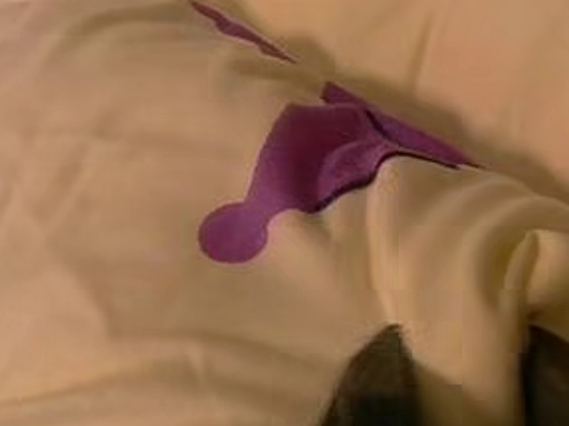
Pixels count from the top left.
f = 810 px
Say which is nearer to the lens: the quilt near 540,278 or the surface at 191,274. Format: JSON
Answer:
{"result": "quilt near 540,278"}
The surface at 484,262 and the surface at 28,345: which of them is farther from the lens? Format: JSON
Answer:
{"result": "surface at 28,345"}
am i right that the surface at 566,244 is further from camera than the surface at 18,321
Format: JSON
Answer:
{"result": false}
Give the 3D distance separating the surface at 191,274 and the quilt near 540,278. (Unit: m) Format: JSON
Answer:
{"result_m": 0.060}
Please verify whether the lens is less than 0.064 meters from the surface at 66,296. Format: JSON
Answer:
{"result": false}
how far is the surface at 566,244 from the surface at 484,262 in real life
(Unit: m) Format: JSON
Answer:
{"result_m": 0.011}
How far away from the viewer does the surface at 80,246 sit? (Unit: m) Format: JSON
Answer:
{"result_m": 0.152}
Could you tell me how far apart the surface at 18,321 and the surface at 66,296 really are? (Unit: m) Format: JSON
Answer:
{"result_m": 0.011}
